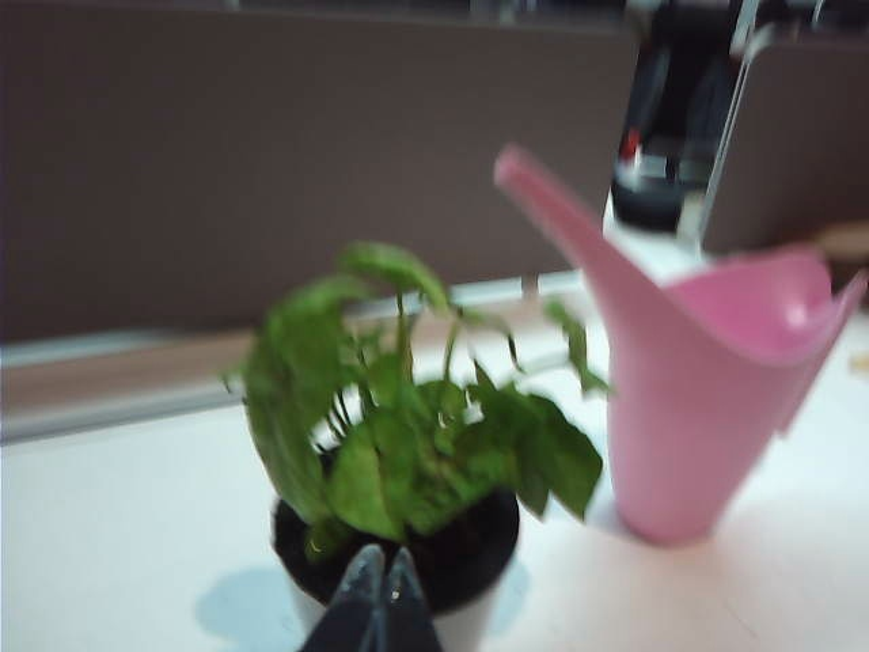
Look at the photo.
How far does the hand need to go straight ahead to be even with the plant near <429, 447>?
Still 14.0 centimetres.

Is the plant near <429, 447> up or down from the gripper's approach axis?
The gripper should go down.

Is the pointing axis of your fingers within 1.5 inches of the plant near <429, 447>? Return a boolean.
false

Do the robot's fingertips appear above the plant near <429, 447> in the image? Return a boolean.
False.

